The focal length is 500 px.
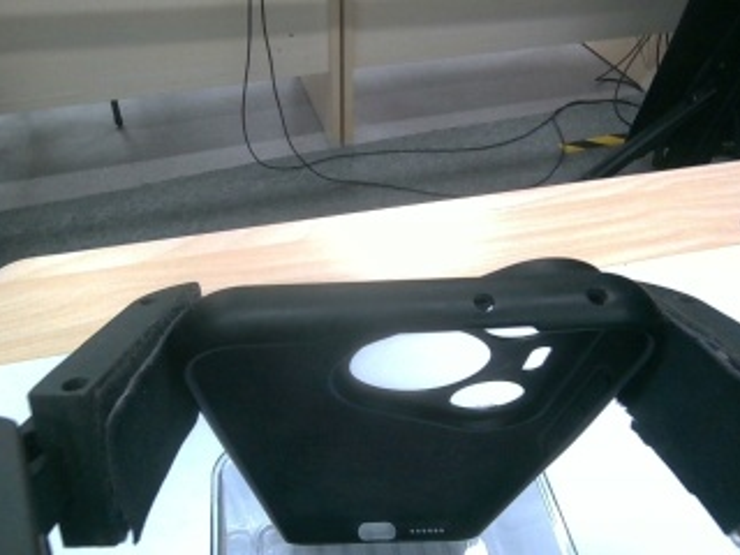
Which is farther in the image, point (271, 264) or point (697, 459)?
point (271, 264)

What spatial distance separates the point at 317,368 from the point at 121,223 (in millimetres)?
1432

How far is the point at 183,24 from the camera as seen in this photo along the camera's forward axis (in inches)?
45.18

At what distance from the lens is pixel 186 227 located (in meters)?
1.344

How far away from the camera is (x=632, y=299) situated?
0.258 ft

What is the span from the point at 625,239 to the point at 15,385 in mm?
389

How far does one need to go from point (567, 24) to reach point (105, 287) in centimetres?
157.1

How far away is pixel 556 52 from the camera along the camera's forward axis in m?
2.051

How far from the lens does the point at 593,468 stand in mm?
230

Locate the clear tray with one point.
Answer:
(269, 537)

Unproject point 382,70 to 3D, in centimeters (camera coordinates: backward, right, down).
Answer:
(-189.4, 4.7, -78.2)

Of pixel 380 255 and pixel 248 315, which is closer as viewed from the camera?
pixel 248 315

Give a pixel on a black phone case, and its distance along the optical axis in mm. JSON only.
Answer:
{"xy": [424, 405], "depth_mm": 99}

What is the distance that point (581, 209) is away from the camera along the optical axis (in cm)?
38.2

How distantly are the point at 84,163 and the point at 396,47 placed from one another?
990 mm

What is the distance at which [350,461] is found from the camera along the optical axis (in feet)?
0.383

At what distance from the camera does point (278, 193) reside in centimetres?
144.4

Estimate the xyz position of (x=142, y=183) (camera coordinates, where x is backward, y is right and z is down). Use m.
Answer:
(-1.448, -0.666, -0.274)

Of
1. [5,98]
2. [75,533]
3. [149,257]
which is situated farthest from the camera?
[5,98]
